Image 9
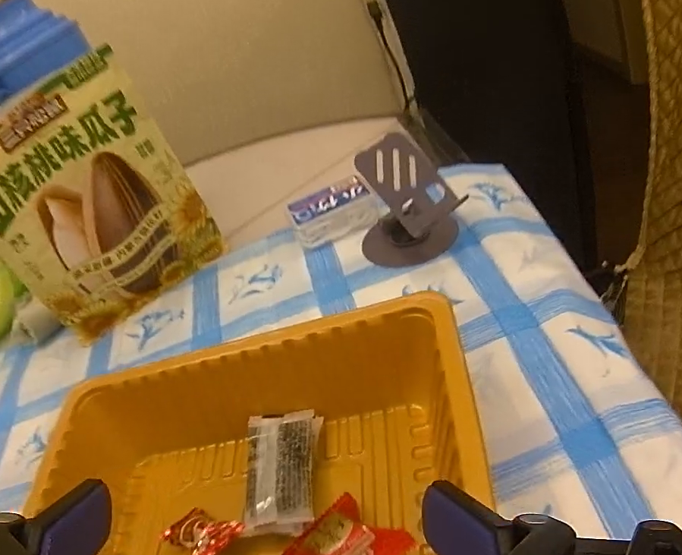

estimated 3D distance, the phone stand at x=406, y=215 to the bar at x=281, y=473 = 23 cm
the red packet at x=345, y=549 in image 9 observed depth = 25 cm
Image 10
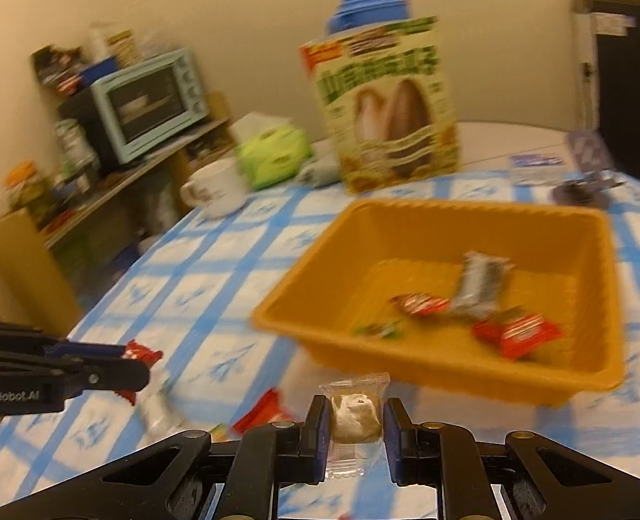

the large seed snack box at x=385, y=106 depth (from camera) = 56 cm
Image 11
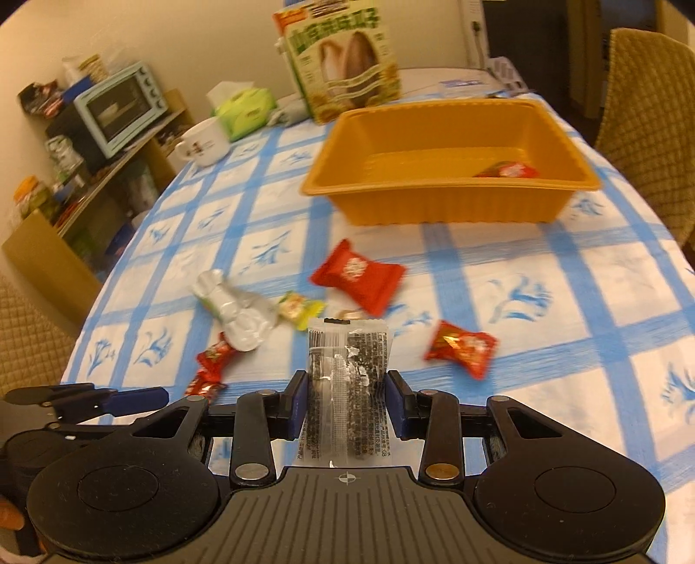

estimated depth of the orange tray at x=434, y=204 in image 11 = 28 cm
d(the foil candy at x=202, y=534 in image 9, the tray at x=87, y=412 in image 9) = 14 cm
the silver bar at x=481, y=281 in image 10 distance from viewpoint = 35 cm
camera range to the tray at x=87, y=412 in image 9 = 37 cm
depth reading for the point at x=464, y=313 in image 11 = 24 cm
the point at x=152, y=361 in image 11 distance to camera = 29 cm
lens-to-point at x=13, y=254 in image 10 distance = 92 cm
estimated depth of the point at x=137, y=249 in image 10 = 131 cm
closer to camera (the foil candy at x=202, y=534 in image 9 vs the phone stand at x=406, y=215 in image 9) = the foil candy
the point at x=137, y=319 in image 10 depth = 51 cm
